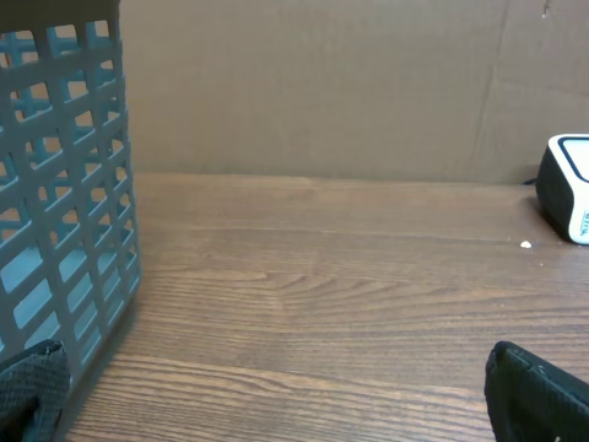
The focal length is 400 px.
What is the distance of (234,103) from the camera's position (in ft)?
1.963

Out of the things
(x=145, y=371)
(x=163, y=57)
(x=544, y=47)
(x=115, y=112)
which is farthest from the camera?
(x=163, y=57)

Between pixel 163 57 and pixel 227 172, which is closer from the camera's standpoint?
pixel 163 57

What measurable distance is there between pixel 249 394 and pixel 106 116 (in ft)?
0.709

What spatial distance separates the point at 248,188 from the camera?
0.590 meters

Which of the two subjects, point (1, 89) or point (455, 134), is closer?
point (1, 89)

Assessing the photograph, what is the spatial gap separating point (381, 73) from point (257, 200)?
24.4 centimetres

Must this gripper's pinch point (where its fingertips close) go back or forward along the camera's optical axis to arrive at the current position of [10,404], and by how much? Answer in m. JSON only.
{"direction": "back", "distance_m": 0.025}

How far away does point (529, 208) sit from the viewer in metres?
0.531

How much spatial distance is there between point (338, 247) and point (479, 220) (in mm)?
188

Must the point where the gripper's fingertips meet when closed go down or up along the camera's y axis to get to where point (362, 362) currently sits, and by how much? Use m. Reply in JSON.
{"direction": "down", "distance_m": 0.075}

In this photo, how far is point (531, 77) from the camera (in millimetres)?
533

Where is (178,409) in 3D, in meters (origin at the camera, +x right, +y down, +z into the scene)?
(-0.081, 0.132, 0.273)

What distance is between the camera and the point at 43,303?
19.8 cm

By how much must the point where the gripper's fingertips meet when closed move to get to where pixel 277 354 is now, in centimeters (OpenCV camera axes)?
(-0.7, 7.2, 22.2)

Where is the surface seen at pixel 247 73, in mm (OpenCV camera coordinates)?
(-69, -214, 575)

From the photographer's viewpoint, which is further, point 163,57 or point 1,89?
point 163,57

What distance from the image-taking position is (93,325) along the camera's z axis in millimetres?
255

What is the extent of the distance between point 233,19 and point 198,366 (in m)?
0.459

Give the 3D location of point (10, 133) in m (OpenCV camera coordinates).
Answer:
(-0.121, -0.037, 0.162)

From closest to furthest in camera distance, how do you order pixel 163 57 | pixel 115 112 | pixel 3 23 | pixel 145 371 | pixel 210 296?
pixel 3 23 < pixel 115 112 < pixel 145 371 < pixel 210 296 < pixel 163 57

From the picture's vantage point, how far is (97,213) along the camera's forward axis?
242 millimetres

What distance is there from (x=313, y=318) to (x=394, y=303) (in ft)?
0.253

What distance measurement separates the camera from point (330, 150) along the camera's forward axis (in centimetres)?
61.3

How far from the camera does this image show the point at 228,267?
41.8 centimetres

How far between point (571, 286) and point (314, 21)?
43.0 centimetres

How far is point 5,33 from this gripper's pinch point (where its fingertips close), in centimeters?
17.1
